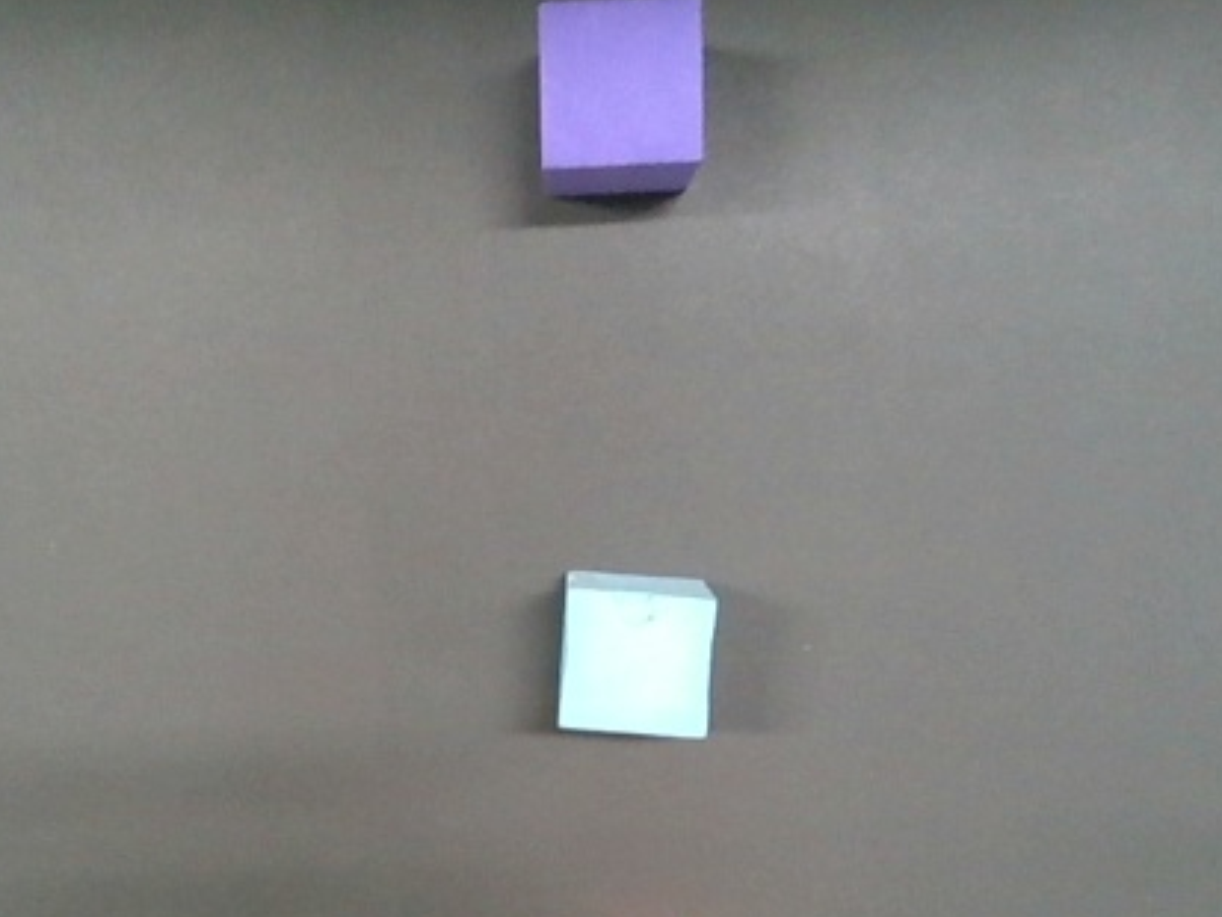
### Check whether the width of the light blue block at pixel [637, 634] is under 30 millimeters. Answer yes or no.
no

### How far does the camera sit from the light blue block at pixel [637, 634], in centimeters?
47.9

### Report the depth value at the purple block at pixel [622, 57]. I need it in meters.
0.426

